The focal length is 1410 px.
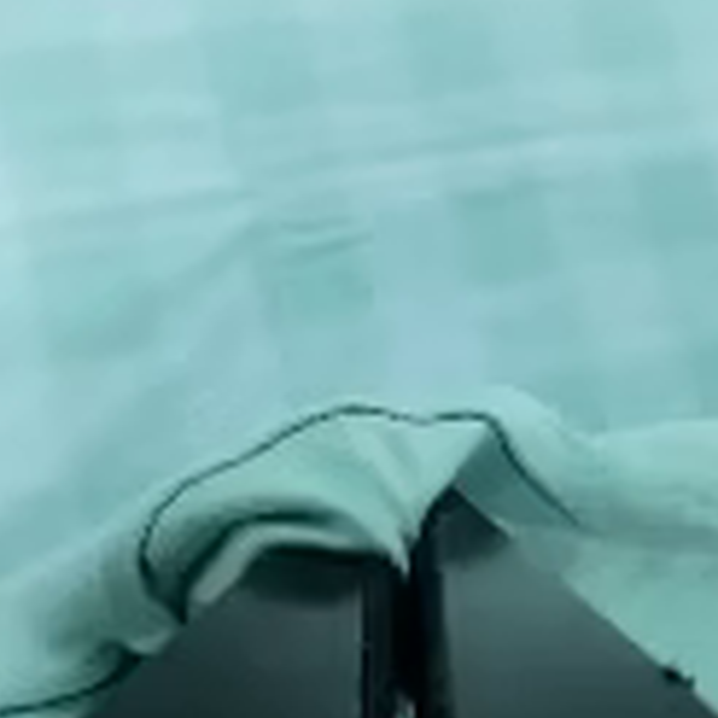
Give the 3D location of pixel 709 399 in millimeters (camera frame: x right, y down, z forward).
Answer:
(132, 15, 524)

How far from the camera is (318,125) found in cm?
51.2

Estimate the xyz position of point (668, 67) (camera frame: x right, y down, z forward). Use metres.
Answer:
(0.125, -0.118, 0.559)

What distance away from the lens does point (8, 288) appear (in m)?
0.47

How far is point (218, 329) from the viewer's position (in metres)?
0.48

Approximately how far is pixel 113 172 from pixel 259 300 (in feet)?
0.22

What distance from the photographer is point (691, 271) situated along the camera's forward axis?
0.54 meters

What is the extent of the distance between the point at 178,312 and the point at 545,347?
0.13 m

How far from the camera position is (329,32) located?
52.5 centimetres

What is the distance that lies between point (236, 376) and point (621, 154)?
0.586 ft

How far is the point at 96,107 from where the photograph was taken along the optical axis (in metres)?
0.49

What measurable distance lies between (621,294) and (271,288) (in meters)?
0.13

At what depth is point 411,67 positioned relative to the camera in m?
0.53

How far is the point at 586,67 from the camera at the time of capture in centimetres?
55.0

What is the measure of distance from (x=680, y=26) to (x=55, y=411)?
296 millimetres

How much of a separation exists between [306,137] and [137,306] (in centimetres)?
9.0

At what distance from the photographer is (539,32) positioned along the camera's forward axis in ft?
1.80

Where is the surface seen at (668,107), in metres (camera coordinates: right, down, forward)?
(0.123, -0.100, 0.553)
